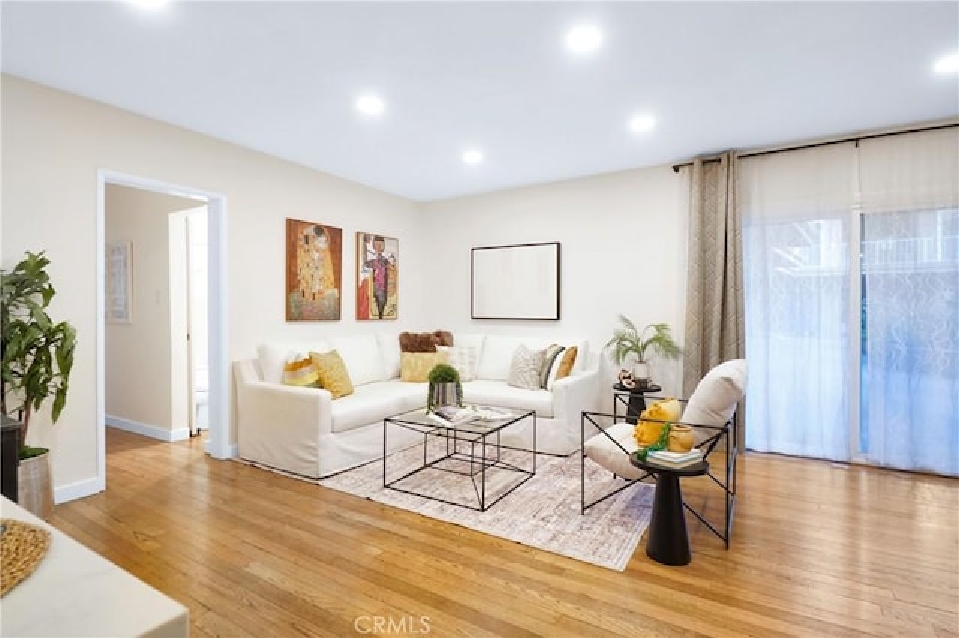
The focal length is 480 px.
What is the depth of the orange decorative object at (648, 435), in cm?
254.5
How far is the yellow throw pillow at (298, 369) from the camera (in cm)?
372.9
